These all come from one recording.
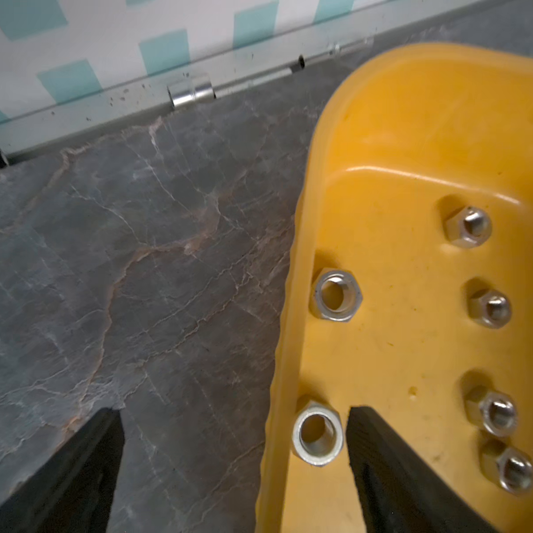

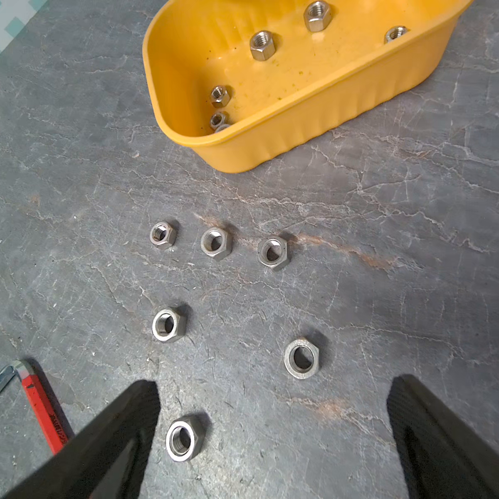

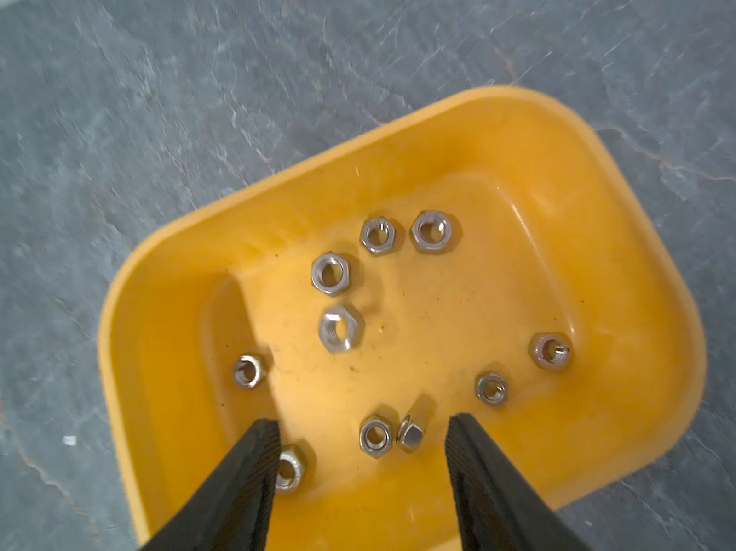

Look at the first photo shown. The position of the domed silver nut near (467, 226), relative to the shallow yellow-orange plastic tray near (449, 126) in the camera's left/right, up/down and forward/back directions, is 27 mm right, 41 mm down and 23 mm forward.
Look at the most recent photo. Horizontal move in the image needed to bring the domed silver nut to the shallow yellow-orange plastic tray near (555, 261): right.
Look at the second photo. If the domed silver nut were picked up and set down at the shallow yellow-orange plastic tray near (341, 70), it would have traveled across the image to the right.
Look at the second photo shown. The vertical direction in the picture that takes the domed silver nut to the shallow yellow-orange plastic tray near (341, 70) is up.
